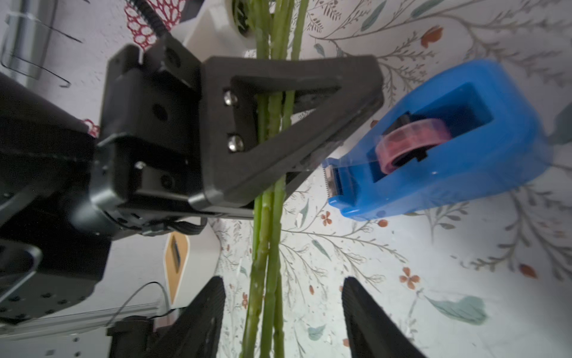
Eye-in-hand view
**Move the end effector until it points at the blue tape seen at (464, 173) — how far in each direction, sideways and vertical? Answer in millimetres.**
Right: 86 mm, up: 46 mm

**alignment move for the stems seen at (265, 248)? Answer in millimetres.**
Left: 9 mm, up: 16 mm

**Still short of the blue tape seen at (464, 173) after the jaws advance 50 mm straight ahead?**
No

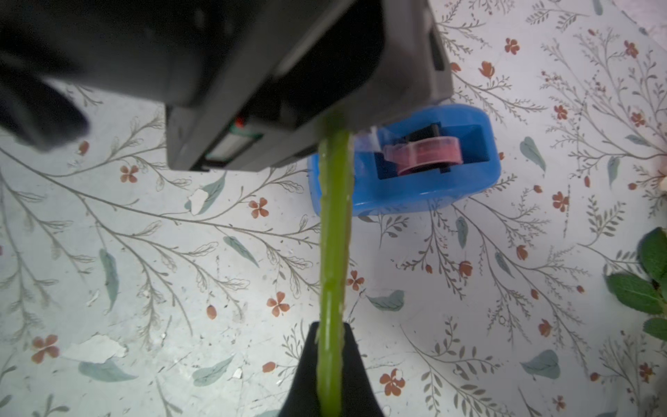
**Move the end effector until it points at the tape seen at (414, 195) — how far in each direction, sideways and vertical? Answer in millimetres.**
Right: 47 mm, up: 33 mm

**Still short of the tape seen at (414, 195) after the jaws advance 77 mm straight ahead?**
No

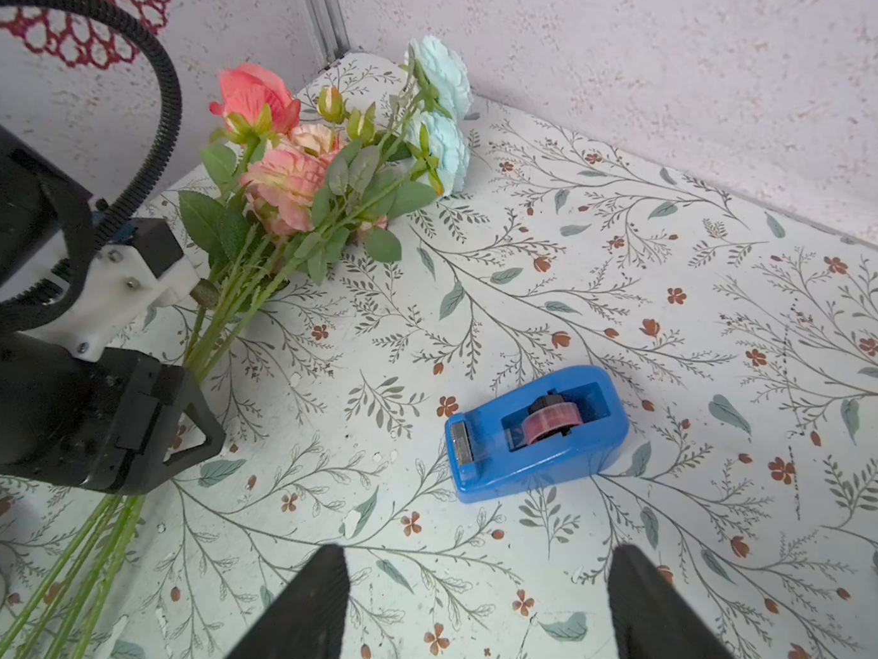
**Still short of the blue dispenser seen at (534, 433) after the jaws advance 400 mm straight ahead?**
No

